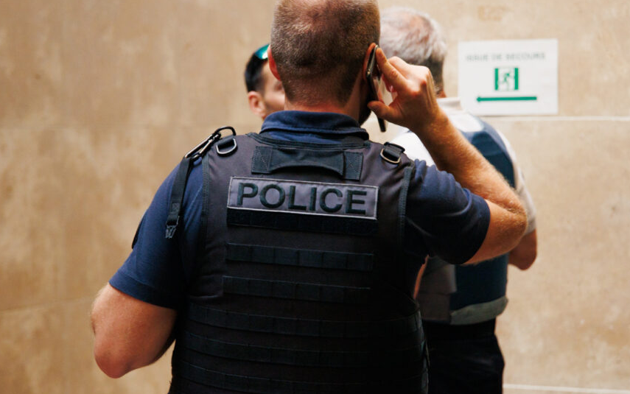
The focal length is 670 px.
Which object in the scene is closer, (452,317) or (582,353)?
(452,317)

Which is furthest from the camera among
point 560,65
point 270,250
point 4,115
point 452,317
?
point 560,65

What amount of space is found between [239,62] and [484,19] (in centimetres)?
114

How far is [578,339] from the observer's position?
2874 millimetres

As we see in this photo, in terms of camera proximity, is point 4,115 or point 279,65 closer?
point 279,65

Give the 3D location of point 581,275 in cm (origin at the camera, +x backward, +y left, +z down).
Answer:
(-286, -113, 33)

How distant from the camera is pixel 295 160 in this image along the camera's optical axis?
1.08 metres

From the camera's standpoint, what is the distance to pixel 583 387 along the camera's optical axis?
2.87 m

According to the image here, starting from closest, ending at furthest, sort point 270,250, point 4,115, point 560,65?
point 270,250, point 4,115, point 560,65

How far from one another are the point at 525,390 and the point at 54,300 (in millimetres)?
1984

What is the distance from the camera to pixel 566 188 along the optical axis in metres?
2.85

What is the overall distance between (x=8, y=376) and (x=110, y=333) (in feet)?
5.22

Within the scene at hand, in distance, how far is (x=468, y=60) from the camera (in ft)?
9.38

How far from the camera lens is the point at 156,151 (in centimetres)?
292

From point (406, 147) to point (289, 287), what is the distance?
0.67 meters

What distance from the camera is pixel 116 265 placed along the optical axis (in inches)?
110

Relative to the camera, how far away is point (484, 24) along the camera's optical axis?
9.31ft

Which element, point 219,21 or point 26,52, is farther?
point 219,21

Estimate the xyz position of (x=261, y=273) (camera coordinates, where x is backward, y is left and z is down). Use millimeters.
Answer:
(-1070, 84, 122)

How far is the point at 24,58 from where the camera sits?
241 cm

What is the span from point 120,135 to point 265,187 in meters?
1.86

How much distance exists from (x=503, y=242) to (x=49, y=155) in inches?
75.5

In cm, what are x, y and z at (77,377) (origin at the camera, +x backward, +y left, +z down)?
(-265, 94, 71)
